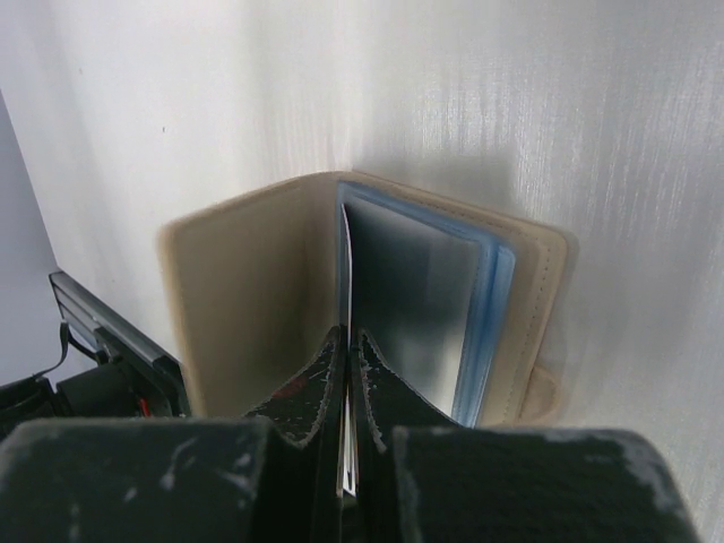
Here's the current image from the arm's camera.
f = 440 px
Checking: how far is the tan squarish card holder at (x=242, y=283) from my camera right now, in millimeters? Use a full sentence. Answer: Measured from the camera, the tan squarish card holder at (x=242, y=283) is 145 millimeters away.
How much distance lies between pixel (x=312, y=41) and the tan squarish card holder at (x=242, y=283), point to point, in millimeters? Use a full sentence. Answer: From pixel (x=312, y=41) to the tan squarish card holder at (x=242, y=283) it is 87 millimeters.
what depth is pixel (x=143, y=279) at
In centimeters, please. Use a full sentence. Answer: The distance between the lens and pixel (x=143, y=279) is 35.9 centimeters.
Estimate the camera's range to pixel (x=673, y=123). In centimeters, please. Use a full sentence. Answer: The distance from the camera to pixel (x=673, y=123) is 9.0 centimeters.
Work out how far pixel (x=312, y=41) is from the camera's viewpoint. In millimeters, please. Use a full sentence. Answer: The depth of pixel (x=312, y=41) is 153 millimeters.
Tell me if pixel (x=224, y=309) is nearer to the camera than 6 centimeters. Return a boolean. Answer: false
